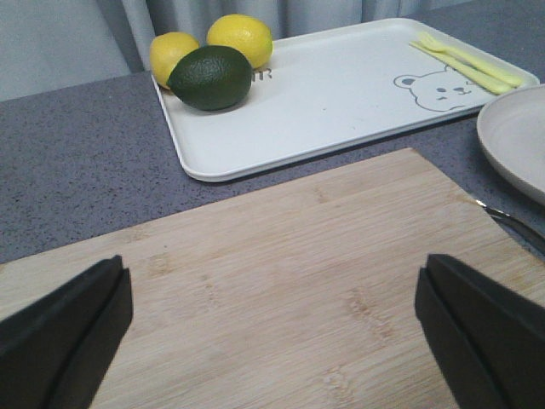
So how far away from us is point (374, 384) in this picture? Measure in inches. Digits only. 8.0
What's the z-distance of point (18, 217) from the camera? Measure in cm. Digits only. 33.7
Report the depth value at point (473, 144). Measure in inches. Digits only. 15.1
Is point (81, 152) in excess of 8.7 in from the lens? Yes.
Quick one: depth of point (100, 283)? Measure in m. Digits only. 0.099
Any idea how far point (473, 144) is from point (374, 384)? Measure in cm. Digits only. 26.0
